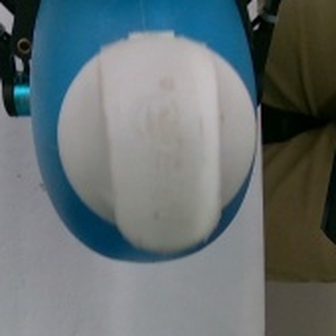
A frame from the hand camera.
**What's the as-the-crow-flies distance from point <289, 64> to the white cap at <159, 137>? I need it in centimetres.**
45

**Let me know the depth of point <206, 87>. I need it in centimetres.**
7

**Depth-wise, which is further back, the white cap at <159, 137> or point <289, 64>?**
point <289, 64>

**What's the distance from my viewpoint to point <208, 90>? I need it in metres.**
0.07

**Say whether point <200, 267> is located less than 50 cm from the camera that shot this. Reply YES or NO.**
YES

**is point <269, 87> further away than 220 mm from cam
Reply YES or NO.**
YES

